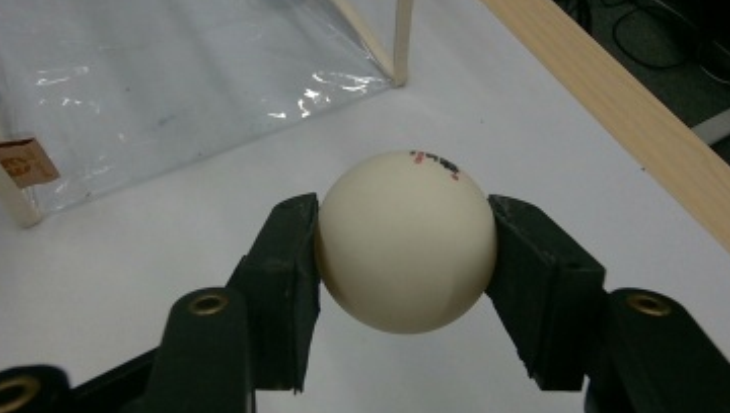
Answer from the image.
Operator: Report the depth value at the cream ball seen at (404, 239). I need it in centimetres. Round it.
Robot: 8 centimetres
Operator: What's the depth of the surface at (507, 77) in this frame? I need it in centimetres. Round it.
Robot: 34 centimetres
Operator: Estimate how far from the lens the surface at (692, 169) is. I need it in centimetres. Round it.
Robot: 34 centimetres
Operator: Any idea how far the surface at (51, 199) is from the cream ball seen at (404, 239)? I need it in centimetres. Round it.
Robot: 24 centimetres
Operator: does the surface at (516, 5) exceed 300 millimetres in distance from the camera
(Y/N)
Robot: Y
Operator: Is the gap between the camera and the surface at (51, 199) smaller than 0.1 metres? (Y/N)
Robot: N
